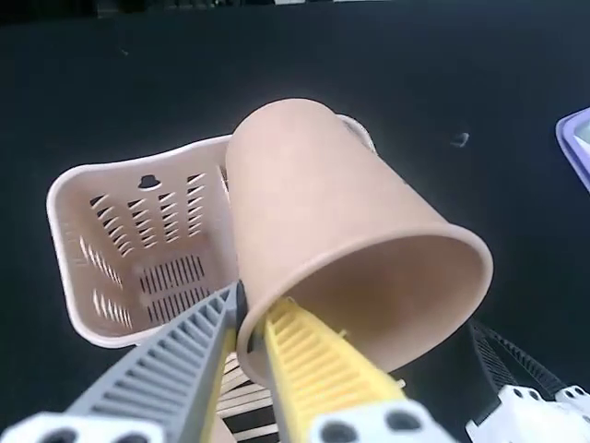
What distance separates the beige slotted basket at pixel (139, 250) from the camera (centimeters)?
30.0cm.
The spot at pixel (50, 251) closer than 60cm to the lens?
Yes.
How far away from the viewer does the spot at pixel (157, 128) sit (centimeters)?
36.3cm.
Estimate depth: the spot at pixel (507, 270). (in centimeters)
38.8cm.
